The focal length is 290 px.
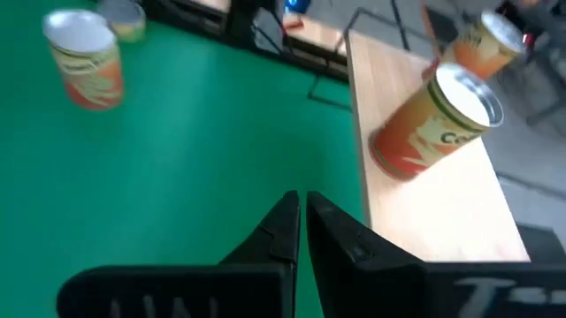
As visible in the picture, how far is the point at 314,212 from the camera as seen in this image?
8.9 cm

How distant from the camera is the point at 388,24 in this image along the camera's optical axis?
8.306 ft

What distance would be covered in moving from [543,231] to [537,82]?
72.35 inches

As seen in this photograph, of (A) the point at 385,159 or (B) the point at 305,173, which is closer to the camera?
(A) the point at 385,159

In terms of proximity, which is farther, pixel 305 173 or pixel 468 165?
pixel 305 173

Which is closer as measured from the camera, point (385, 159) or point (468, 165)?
point (385, 159)

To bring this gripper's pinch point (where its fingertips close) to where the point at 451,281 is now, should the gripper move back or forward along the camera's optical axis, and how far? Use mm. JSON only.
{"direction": "back", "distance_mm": 73}

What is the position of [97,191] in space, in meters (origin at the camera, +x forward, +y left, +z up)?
(0.330, 0.212, -0.036)

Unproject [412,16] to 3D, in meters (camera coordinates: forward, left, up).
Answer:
(2.820, -1.246, 1.389)

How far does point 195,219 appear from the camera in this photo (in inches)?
13.92

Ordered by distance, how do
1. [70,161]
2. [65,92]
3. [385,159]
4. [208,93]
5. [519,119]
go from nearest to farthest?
[385,159] → [70,161] → [65,92] → [208,93] → [519,119]

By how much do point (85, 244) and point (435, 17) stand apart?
3.517m

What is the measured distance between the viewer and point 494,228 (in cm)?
31.5

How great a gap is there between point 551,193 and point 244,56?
268.8cm

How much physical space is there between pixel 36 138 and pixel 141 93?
0.135m

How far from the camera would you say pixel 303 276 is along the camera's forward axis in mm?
366

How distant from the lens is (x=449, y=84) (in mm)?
239

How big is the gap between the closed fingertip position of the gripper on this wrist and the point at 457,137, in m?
0.195

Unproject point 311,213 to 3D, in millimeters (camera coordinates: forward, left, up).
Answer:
(93, -9, -17)

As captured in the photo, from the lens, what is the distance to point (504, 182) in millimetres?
2052

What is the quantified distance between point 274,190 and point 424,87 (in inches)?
9.21

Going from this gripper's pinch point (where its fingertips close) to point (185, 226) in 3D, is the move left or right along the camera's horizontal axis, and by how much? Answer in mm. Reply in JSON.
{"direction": "left", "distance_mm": 127}

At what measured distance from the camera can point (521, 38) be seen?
37.0 centimetres

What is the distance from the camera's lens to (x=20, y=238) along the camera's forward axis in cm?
28.4

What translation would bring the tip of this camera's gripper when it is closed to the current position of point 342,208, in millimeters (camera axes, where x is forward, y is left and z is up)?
(327, -77, -54)

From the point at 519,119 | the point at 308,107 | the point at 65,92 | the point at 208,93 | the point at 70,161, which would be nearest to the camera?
the point at 70,161

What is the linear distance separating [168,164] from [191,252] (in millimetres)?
116
